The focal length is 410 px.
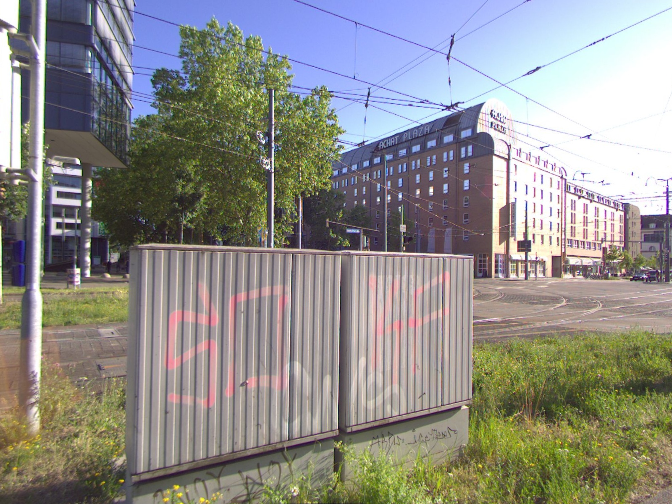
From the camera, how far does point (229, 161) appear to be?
97.3 ft

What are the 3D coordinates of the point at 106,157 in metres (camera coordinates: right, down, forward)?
(-20.13, -7.96, 35.87)

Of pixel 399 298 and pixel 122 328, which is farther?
pixel 122 328

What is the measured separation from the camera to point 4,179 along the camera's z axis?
388cm

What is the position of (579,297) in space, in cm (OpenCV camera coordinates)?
(1238, 220, 2133)

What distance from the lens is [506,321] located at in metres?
12.1

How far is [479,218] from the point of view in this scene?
2706 inches

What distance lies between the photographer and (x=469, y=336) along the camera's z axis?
928 cm

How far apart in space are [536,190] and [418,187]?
868 inches

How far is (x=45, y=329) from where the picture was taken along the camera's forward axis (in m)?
9.21

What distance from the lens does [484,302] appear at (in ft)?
58.2

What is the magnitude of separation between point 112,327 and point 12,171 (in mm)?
6747

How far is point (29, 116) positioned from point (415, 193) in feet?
260

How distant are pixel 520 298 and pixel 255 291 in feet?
66.3

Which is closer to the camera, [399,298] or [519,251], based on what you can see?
[399,298]

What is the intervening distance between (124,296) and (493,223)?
205 ft

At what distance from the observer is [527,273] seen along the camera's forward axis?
75800 millimetres

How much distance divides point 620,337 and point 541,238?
8005cm

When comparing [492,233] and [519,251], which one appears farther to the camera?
[519,251]

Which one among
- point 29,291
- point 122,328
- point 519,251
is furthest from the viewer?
point 519,251

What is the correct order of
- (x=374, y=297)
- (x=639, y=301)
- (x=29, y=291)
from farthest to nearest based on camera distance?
(x=639, y=301)
(x=29, y=291)
(x=374, y=297)

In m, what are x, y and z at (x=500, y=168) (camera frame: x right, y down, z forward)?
(27.31, -13.35, 69.54)

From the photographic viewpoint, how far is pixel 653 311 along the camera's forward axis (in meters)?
15.4
